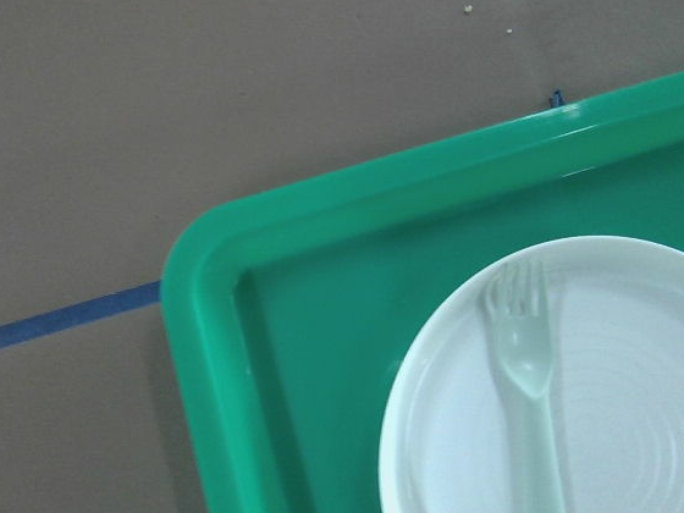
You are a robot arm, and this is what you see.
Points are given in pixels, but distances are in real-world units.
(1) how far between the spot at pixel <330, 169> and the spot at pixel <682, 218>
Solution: 16.5 centimeters
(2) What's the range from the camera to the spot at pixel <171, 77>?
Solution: 27.1 centimeters
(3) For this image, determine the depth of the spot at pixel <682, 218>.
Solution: 26.4 centimeters
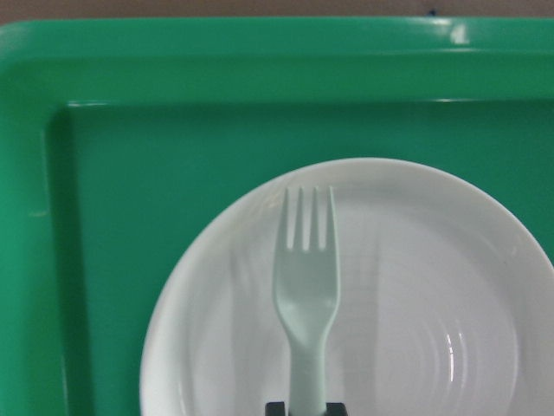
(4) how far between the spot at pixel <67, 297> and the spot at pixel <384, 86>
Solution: 16.3 centimeters
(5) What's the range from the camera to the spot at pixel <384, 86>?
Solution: 17.3 centimeters
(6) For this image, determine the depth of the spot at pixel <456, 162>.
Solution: 18.4 centimeters
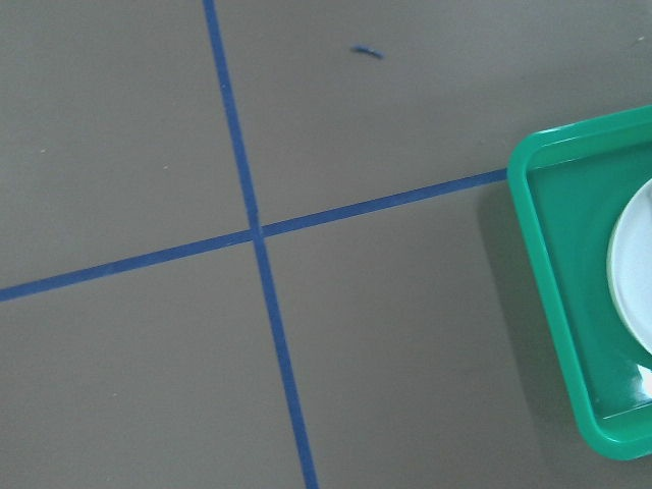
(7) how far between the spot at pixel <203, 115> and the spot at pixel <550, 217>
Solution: 29.9 centimeters
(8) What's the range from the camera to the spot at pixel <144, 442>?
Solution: 37.5 centimeters
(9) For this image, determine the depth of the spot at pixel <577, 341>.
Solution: 38.0 centimeters
